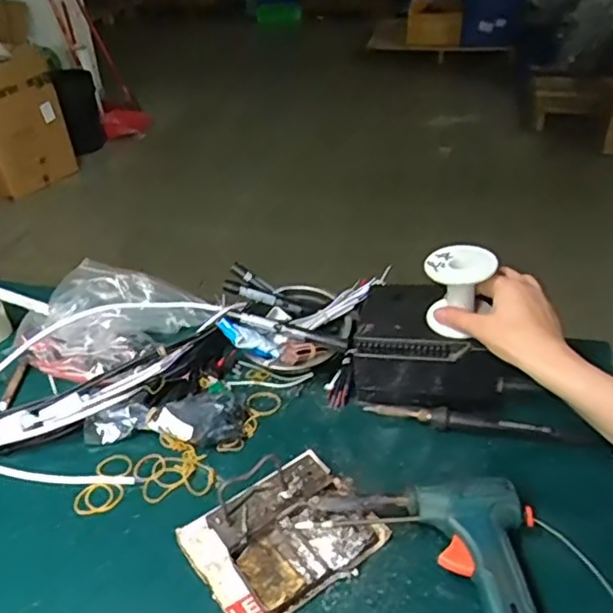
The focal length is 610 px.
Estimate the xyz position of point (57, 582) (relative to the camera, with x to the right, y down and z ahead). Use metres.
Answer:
(-0.209, 0.232, 0.508)

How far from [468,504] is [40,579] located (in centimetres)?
36.3

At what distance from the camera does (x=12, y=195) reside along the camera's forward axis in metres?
2.59

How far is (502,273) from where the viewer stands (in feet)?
1.90

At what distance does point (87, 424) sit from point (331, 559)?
0.949 ft

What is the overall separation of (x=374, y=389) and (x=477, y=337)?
131mm

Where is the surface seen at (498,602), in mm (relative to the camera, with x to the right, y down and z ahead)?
(139, 215, 440)

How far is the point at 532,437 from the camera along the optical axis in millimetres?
571

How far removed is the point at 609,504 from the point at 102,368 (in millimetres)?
526

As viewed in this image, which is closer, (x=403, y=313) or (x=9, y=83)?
(x=403, y=313)

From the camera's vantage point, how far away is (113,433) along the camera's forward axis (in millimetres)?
618

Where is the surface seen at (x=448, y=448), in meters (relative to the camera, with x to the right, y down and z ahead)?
(0.137, 0.137, 0.585)

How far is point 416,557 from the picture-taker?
19.66 inches

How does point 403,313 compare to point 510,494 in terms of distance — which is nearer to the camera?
point 510,494

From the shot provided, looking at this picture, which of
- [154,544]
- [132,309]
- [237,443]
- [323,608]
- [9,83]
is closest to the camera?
[323,608]

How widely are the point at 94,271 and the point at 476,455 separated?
1.777ft

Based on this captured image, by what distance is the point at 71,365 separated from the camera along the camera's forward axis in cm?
69.7

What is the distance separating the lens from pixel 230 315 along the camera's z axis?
26.11 inches

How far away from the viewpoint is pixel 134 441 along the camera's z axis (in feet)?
2.04

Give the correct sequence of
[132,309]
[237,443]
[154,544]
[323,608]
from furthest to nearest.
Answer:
[132,309]
[237,443]
[154,544]
[323,608]

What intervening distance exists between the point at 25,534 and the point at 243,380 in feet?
0.84

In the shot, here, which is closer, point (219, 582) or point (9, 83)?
point (219, 582)

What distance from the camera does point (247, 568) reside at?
1.626ft
